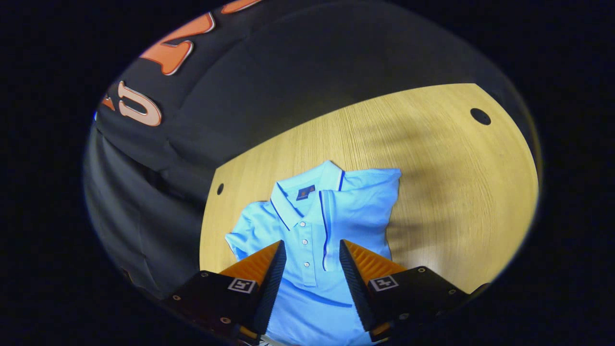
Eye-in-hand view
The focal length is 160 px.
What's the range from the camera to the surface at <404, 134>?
Approx. 8.7 inches
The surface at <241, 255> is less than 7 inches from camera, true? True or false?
False
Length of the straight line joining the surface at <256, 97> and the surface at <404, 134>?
Approx. 12.3 inches
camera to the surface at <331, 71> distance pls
Approx. 8.9 inches
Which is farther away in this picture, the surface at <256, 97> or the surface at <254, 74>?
The surface at <256, 97>
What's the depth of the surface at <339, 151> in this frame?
Approx. 11.4 inches
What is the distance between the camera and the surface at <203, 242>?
Approx. 17.9 inches
